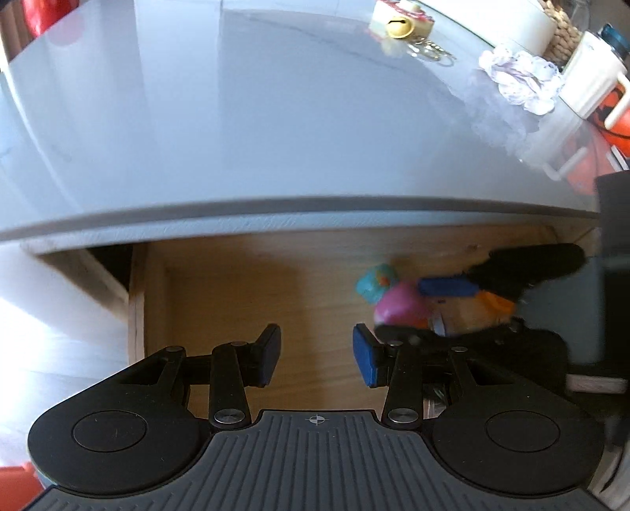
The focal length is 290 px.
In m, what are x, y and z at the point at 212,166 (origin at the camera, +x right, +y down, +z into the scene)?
(-0.035, -0.032, 0.093)

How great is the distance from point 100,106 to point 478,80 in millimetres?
267

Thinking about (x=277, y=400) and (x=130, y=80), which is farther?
(x=277, y=400)

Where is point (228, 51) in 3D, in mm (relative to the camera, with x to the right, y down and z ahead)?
(-51, -120, 132)

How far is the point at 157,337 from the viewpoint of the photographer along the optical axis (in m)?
0.170

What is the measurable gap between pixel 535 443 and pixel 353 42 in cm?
23.0

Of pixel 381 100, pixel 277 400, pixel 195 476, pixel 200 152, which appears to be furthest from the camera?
pixel 277 400

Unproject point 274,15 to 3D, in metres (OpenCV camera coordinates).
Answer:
(-0.033, -0.194, 0.173)

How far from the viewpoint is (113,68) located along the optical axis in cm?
11.5

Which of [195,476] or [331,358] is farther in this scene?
[331,358]

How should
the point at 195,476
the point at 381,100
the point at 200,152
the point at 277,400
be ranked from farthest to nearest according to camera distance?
1. the point at 277,400
2. the point at 381,100
3. the point at 200,152
4. the point at 195,476

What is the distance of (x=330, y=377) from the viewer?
223 millimetres

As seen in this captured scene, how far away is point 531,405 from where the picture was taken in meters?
0.052

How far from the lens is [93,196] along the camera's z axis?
79 mm

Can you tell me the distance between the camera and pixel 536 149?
153 mm

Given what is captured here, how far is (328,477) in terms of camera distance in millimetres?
42

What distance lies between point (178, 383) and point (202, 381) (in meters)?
0.015

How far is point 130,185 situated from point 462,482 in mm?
121

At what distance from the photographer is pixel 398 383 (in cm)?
7.3

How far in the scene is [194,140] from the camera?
97 millimetres

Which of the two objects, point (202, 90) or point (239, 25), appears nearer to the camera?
point (202, 90)

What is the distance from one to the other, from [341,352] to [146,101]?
0.724 feet

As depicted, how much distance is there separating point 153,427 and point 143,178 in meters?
0.078
